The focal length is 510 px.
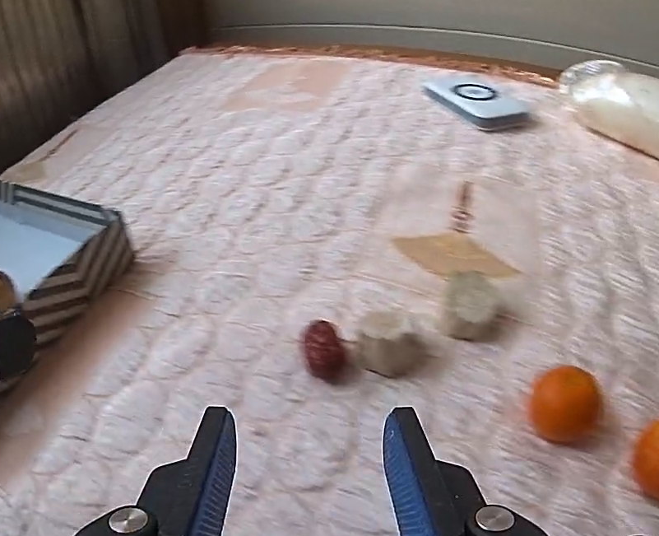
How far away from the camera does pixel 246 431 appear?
20.3 centimetres

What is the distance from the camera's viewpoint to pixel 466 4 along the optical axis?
654 mm

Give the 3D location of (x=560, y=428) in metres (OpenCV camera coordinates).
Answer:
(0.093, 0.062, 0.180)

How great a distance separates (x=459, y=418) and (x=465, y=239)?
0.413ft

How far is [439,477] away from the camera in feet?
0.289

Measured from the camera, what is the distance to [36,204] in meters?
0.314

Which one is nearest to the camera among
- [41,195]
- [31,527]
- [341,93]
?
[31,527]

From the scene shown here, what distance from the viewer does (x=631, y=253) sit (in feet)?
0.917

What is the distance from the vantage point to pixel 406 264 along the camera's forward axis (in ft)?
0.920

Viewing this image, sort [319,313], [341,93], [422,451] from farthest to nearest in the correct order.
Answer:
[341,93] → [319,313] → [422,451]

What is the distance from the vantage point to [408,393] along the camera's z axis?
0.703 feet

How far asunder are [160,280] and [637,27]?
2.338 feet

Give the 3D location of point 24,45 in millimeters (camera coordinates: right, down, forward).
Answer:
(-385, -293, 520)

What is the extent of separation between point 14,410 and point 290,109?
1.128 ft

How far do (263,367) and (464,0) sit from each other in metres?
0.650

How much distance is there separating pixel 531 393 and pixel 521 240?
0.114 metres

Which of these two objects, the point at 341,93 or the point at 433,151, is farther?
the point at 341,93

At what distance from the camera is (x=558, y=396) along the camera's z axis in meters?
0.182

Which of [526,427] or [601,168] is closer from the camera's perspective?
[526,427]

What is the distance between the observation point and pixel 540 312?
247 mm

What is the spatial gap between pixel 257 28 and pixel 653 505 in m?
0.838

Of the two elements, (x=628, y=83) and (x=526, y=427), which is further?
(x=628, y=83)

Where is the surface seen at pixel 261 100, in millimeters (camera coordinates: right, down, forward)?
(-65, -165, 476)
